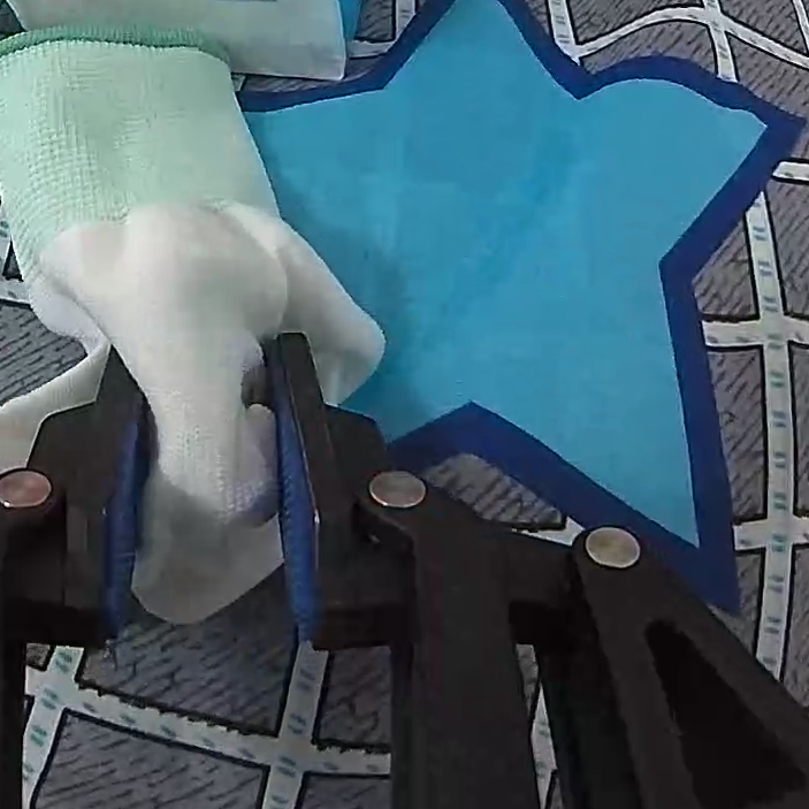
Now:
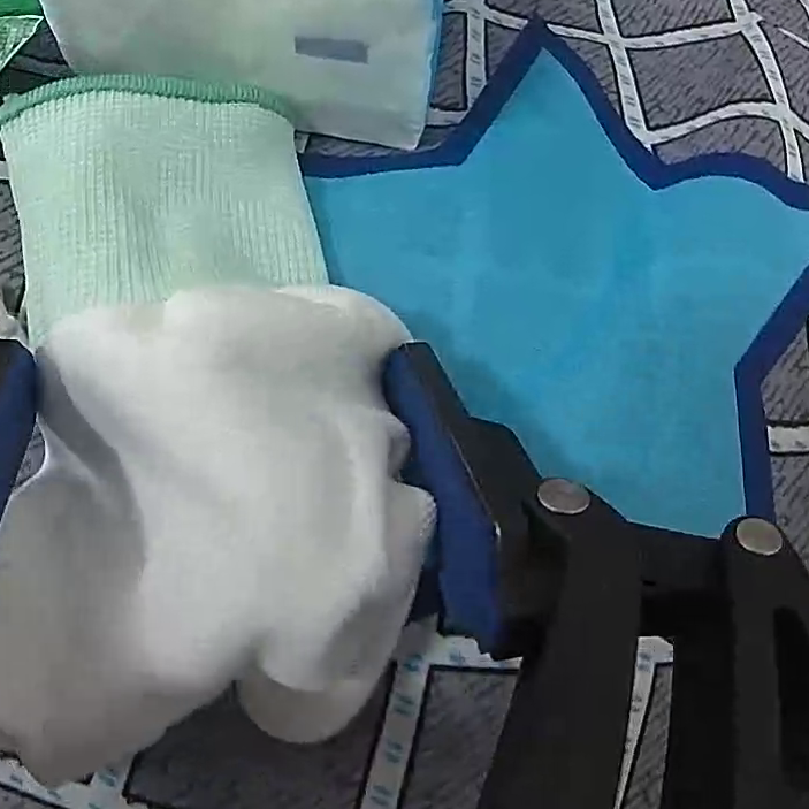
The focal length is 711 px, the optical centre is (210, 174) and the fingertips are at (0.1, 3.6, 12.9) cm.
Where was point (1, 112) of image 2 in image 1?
out of view
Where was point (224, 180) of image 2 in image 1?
[170, 114]
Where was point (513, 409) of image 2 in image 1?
[436, 313]
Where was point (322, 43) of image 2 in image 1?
out of view
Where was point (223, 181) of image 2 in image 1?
[169, 115]
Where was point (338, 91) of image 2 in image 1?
[260, 30]
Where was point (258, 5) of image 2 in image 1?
out of view
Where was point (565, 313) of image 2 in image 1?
[488, 220]
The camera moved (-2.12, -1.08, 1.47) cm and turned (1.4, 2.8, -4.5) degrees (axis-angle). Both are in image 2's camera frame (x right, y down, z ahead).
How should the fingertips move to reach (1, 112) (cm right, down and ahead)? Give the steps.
Match in image 1: out of view, so can't triangulate
Estimated depth ≈ 14.9 cm
Right of the camera ≈ -4.5 cm
Down from the camera ≈ -1.4 cm
Offset = (right, down, depth) - fingertips = (-4.5, -1.4, 14.9) - (0.1, 3.6, 12.9) = (-4.6, -5.0, 2.0) cm
Between the fingers? no
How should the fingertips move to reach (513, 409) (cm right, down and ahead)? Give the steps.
Match in image 1: (436, 313)
Lens distortion: too large to triangulate
Estimated depth ≈ 11.4 cm
Right of the camera ≈ 5.4 cm
Down from the camera ≈ 4.2 cm
Offset = (right, down, depth) - fingertips = (5.4, 4.2, 11.4) - (0.1, 3.6, 12.9) = (5.3, 0.6, -1.5) cm
Between the fingers? no
